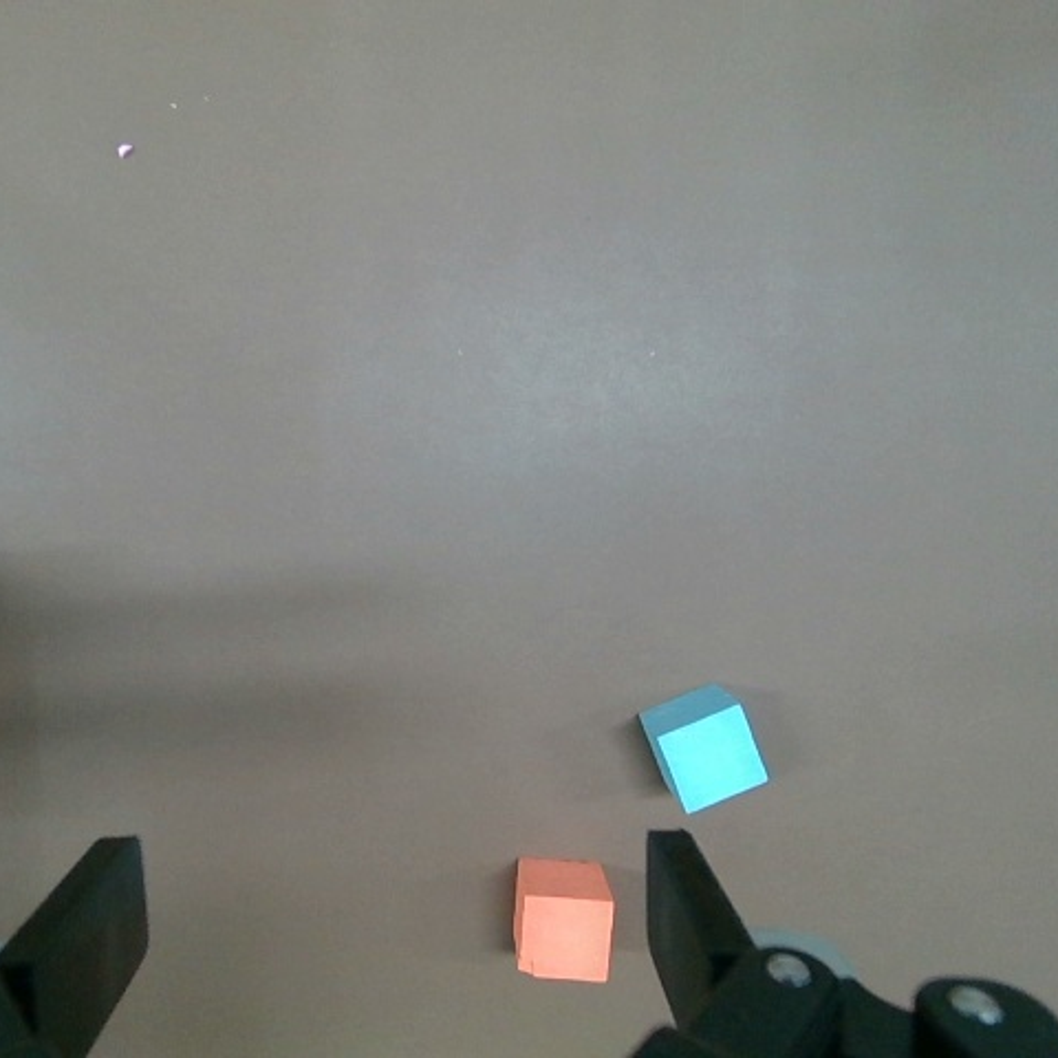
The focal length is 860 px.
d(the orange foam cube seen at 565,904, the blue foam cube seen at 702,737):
0.150 m
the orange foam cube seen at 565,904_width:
0.067 m
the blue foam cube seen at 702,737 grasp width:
0.066 m
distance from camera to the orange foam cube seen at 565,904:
0.587 m
